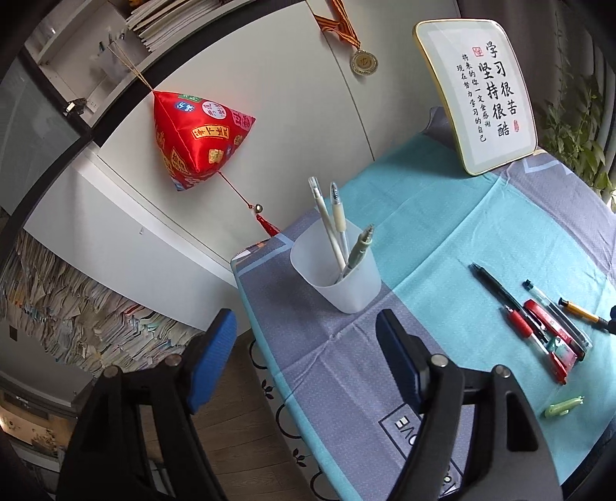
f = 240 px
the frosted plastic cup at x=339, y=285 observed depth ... 200mm
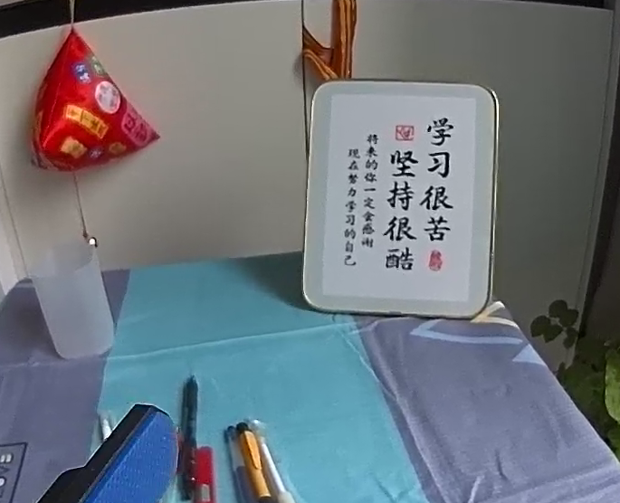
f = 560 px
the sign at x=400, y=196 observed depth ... 555mm
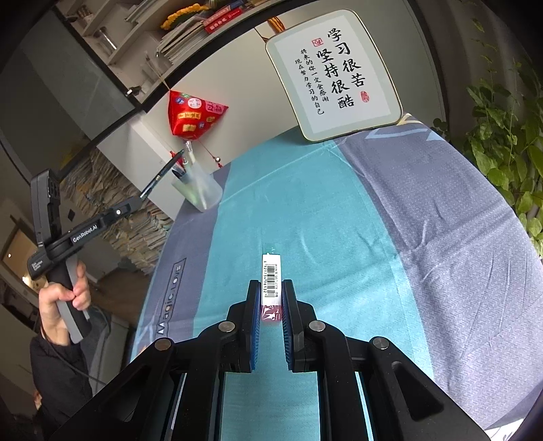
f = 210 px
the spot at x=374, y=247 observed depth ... 182mm
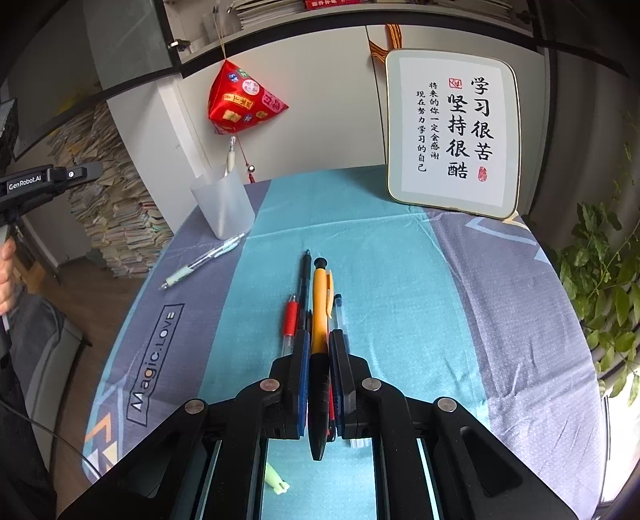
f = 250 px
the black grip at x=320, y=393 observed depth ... 94mm
